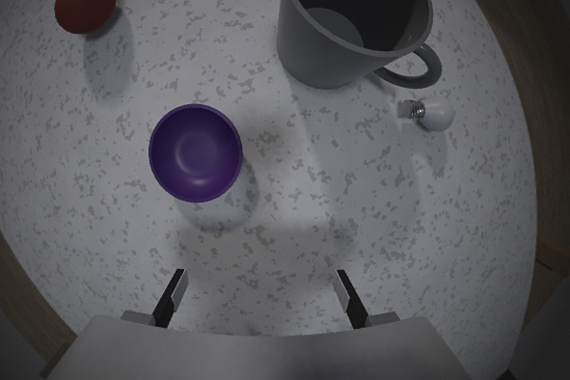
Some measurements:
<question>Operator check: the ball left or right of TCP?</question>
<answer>My answer: left.</answer>
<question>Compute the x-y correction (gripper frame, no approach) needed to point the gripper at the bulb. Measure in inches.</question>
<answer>About 5.8 inches to the right and 4.7 inches up.</answer>
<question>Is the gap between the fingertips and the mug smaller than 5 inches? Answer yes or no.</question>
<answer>No.</answer>
